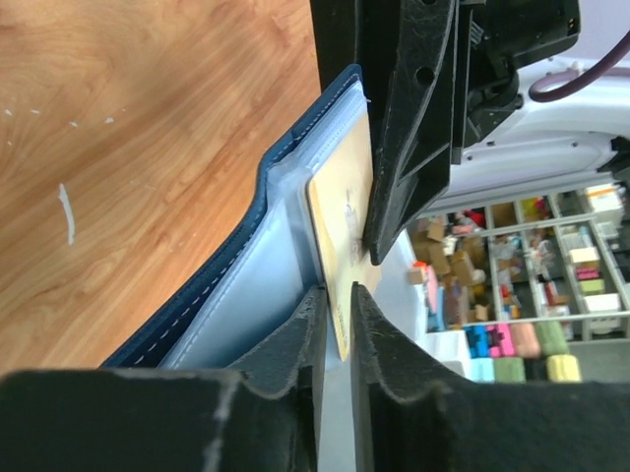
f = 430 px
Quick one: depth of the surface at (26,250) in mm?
219 mm.
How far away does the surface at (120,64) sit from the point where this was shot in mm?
294 mm.
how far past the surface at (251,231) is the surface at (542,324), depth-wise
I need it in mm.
3913 mm.
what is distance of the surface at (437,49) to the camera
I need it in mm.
172 mm.
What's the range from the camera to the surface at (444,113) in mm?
199 mm.
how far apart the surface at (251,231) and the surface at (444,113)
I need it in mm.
131 mm.
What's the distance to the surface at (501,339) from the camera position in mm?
4208 mm.
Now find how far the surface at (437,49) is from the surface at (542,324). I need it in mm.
4534 mm.
